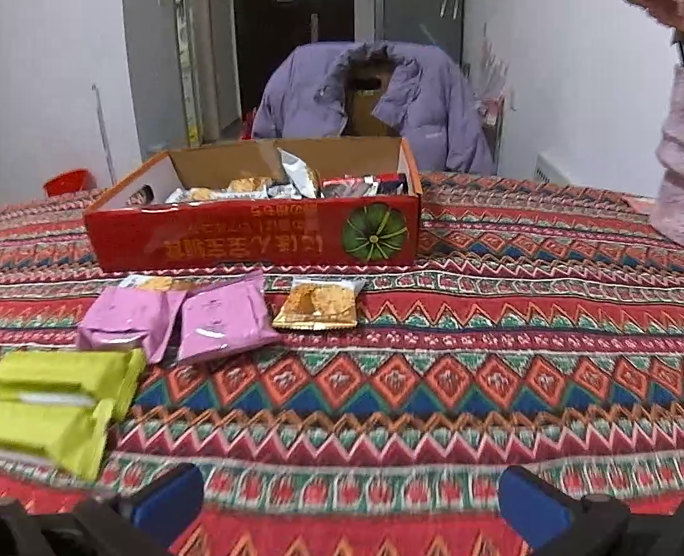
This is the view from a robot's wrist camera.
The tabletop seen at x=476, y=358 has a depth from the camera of 31.4 centimeters.
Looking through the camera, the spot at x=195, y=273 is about 43.3 centimeters away.
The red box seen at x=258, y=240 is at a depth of 42.2 centimeters.
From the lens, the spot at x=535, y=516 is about 9.7 centimeters away.
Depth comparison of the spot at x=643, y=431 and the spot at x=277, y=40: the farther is the spot at x=277, y=40.
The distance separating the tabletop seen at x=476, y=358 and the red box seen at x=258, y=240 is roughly 22.2 centimeters.
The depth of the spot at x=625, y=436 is 24.4 centimeters.
